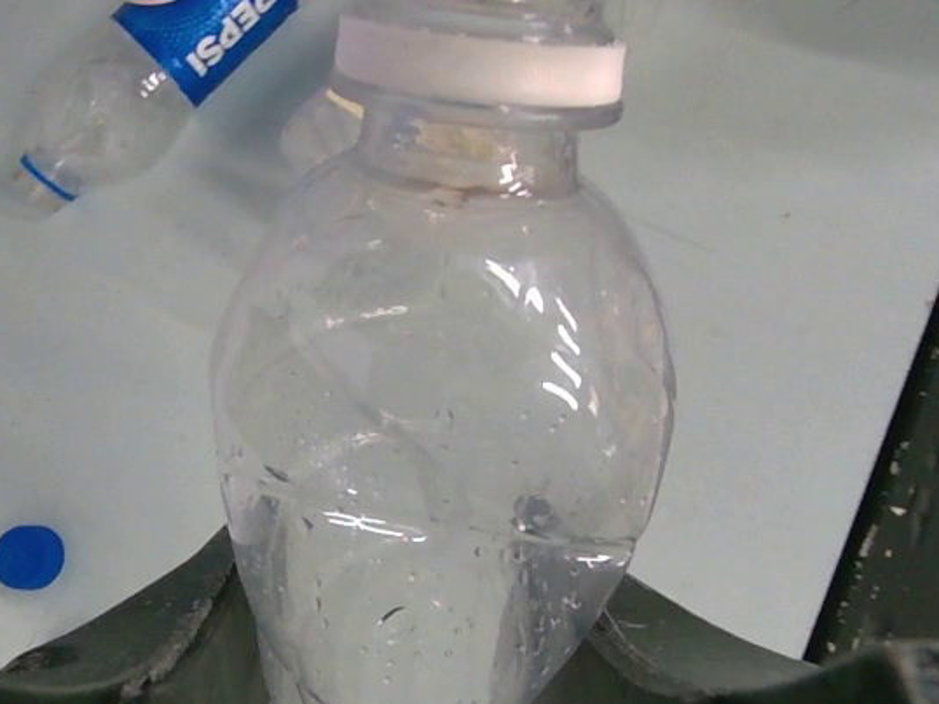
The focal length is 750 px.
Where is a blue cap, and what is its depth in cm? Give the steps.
Pixel: (30, 545)
Opposite edges: (27, 526), (27, 589)
Apparent size = 589 - 526 = 63 px
Physical size ≈ 2.9 cm
Distance from the camera = focal length * physical size / apparent size = 750 * 2.9 / 63 = 34.5 cm
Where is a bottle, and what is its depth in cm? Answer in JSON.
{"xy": [117, 95], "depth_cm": 36.0}
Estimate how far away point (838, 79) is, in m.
0.356
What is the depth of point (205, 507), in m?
0.351
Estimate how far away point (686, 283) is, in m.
0.345
